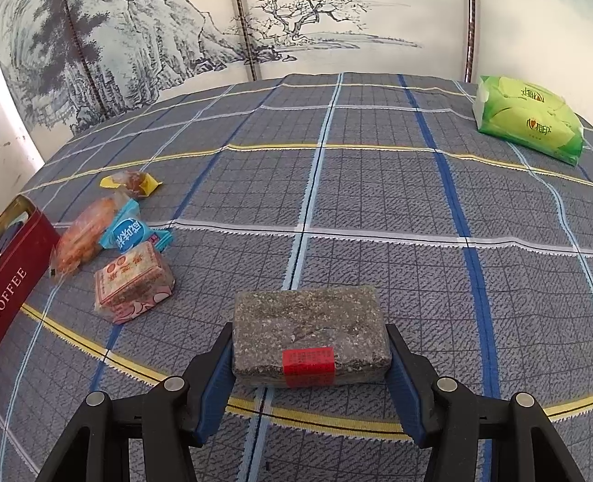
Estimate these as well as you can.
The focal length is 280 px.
Of the yellow-ended candy located at (130, 182) and the blue packet located at (126, 231), the one nearer the lens is the blue packet.
Of the red label located at (309, 368) and the green tissue pack located at (529, 120), the one nearer the lens is the red label.
Of point (85, 193) and point (86, 349), the one nearer the lens is point (86, 349).
Of point (336, 128) and point (419, 289), the one nearer the lens is point (419, 289).
Of the pink-printed cube located at (133, 284) and point (271, 152), the one nearer the lens is the pink-printed cube located at (133, 284).
